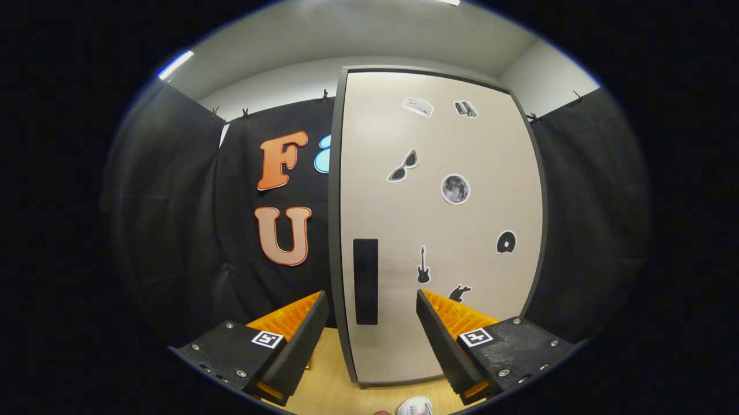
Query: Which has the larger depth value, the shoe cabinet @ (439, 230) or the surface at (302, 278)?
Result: surface at (302, 278)
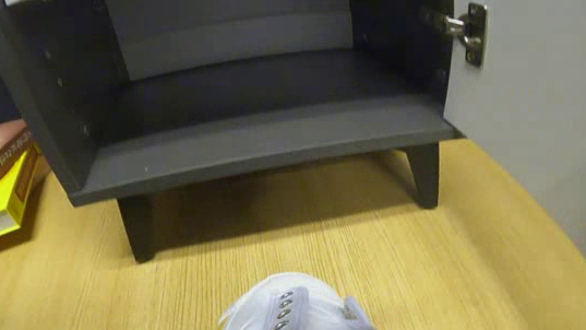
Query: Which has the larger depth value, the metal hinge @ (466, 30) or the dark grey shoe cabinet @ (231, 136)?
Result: dark grey shoe cabinet
